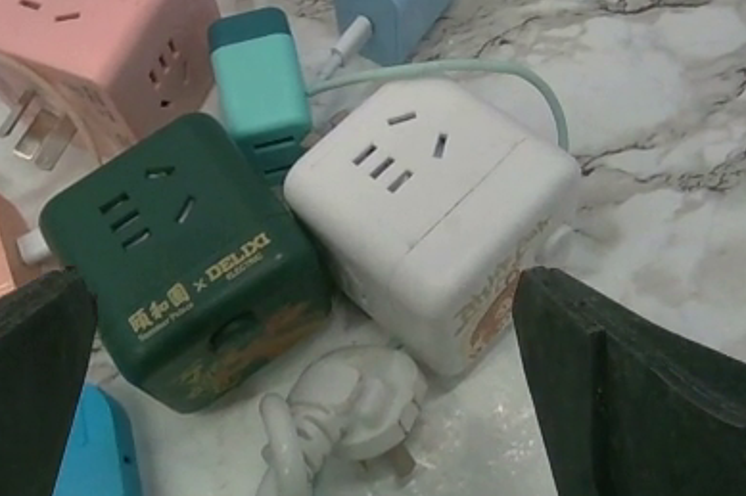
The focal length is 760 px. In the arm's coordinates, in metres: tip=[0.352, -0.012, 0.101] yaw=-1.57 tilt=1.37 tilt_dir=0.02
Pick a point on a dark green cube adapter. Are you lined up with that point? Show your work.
Dark green cube adapter: pixel (206, 274)
Going straight down, the gripper lands at: (335, 367)
Gap right in the image ≈ -0.029 m
Gap up in the image ≈ 0.017 m
Image right, in the arm's axes = (cos(yaw), sin(yaw)) = (cos(-1.57), sin(-1.57)) = (0.001, -1.000)
Image up, in the arm's axes = (-sin(yaw), cos(yaw)) = (1.000, 0.001)
Move = gap right · image right + gap up · image up = -0.029 · (0.001, -1.000) + 0.017 · (1.000, 0.001) = (0.017, 0.029) m
New position = tip + move = (0.352, -0.012) + (0.017, 0.029) = (0.369, 0.017) m
Distance to move = √(0.017² + 0.029²) = 0.034 m
Lined up (within 0.02 m)? 0.034 ≥ 0.02, so no
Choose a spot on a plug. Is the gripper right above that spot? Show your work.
Plug: pixel (428, 196)
Going straight down, the gripper lands at: (335, 367)
Gap right in the image ≈ 0.027 m
Gap up in the image ≈ 0.032 m
Image right, in the arm's axes = (cos(yaw), sin(yaw)) = (cos(-1.57), sin(-1.57)) = (0.001, -1.000)
Image up, in the arm's axes = (-sin(yaw), cos(yaw)) = (1.000, 0.001)
Move = gap right · image right + gap up · image up = 0.027 · (0.001, -1.000) + 0.032 · (1.000, 0.001) = (0.032, -0.027) m
New position = tip + move = (0.352, -0.012) + (0.032, -0.027) = (0.384, -0.039) m
Distance to move = √(0.032² + (-0.027)²) = 0.042 m
Lined up (within 0.02 m)? 0.042 ≥ 0.02, so no
